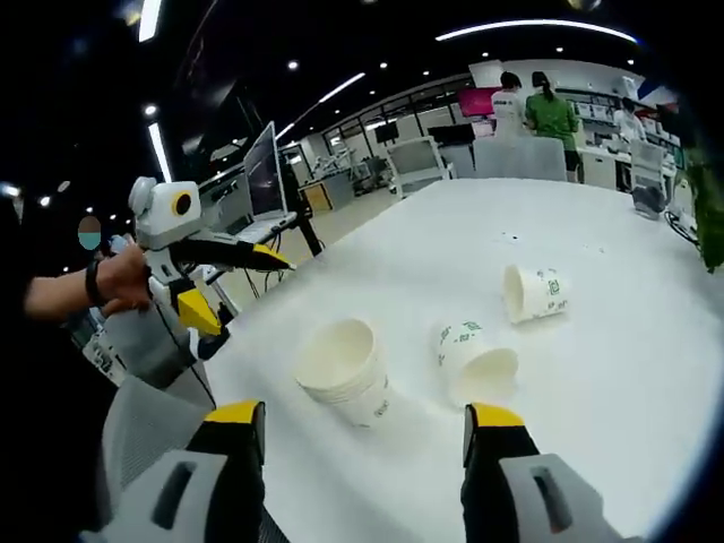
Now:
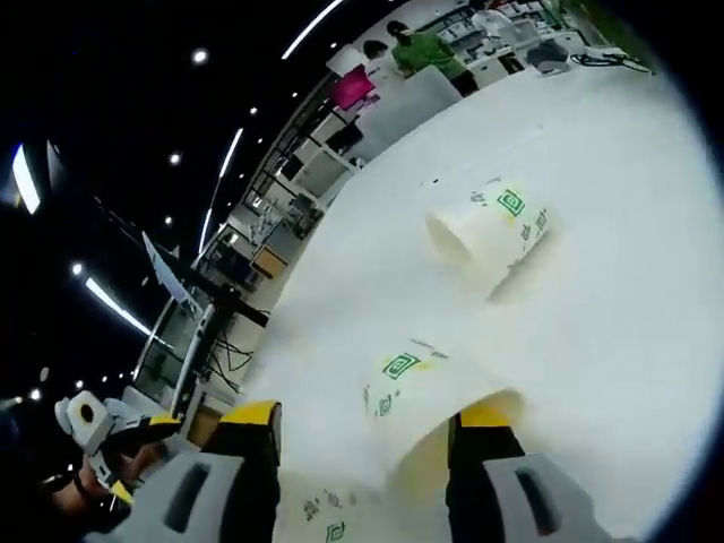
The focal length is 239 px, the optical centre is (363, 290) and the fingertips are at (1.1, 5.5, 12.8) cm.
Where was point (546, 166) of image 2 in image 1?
[585, 280]
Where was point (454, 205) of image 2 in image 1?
[527, 269]
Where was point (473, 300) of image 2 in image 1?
[503, 320]
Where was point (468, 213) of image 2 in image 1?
[532, 278]
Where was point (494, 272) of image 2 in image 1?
[527, 313]
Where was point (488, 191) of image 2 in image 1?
[546, 274]
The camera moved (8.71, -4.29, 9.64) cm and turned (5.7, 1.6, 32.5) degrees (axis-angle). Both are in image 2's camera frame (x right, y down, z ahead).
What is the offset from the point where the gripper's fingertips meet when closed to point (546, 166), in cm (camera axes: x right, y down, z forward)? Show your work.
Match in image 1: (585, 280)
Lens distortion: too large to triangulate
Estimated depth ≈ 17.3 cm
Right of the camera ≈ 19.8 cm
Down from the camera ≈ -13.3 cm
Offset = (right, down, depth) - fingertips = (19.8, -13.3, 17.3) - (1.1, 5.5, 12.8) = (18.7, -18.8, 4.5) cm
Would the fingertips close on that exact spot? no
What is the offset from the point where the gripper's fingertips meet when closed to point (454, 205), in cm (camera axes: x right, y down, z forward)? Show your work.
Match in image 1: (527, 269)
Lens distortion: too large to triangulate
Estimated depth ≈ 14.6 cm
Right of the camera ≈ 6.2 cm
Down from the camera ≈ -5.8 cm
Offset = (right, down, depth) - fingertips = (6.2, -5.8, 14.6) - (1.1, 5.5, 12.8) = (5.1, -11.3, 1.8) cm
Would the fingertips close on that exact spot? no
